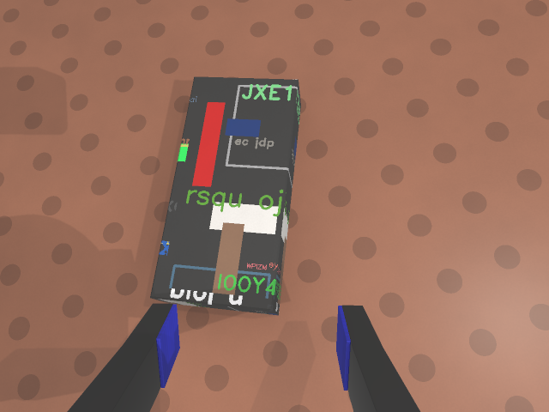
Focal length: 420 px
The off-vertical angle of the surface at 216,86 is 90°.
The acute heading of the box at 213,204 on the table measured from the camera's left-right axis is 83°.
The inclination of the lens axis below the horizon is 70°.
